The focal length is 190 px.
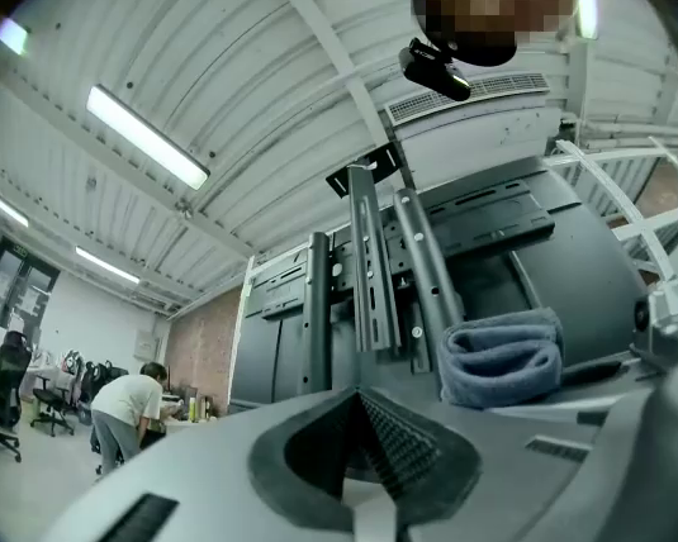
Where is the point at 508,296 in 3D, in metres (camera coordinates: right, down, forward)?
(0.294, 0.038, 0.260)

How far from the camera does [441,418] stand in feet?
0.188

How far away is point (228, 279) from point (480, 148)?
10.469 feet

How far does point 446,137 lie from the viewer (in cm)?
110.9

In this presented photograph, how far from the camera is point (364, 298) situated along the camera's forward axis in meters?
0.334

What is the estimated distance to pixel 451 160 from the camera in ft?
4.042

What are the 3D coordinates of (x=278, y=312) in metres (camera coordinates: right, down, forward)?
(-0.154, 0.101, 0.465)

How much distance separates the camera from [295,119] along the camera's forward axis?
1.306 meters

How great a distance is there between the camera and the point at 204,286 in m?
3.395

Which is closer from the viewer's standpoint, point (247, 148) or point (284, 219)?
point (247, 148)

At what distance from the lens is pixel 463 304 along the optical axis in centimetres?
30.2

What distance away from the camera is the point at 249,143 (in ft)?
4.697

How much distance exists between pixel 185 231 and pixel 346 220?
6.873 feet

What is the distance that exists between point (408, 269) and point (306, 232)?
2100mm

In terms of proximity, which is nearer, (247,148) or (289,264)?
(289,264)

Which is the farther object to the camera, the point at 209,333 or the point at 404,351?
the point at 209,333

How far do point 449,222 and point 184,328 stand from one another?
4.718 meters
